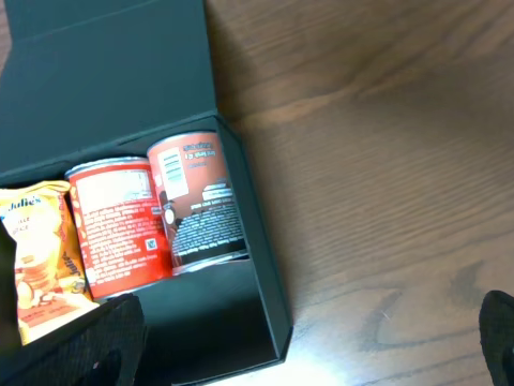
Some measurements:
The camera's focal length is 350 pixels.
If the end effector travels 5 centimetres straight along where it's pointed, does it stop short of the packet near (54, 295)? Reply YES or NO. YES
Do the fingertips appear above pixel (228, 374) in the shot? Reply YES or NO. YES
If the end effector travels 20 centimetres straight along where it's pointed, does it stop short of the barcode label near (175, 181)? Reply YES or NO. NO
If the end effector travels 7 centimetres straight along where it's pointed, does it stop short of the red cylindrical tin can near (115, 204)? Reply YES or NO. YES
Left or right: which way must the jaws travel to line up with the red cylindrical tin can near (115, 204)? left
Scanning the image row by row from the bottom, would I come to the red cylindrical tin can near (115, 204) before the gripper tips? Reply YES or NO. NO
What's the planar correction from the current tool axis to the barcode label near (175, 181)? left: 3.9 inches / down: 1.2 inches
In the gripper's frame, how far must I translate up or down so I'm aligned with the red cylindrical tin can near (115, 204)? down: 1.8 inches
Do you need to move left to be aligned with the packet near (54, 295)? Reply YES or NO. YES
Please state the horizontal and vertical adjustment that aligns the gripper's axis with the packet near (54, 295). left: 7.2 inches / down: 3.9 inches
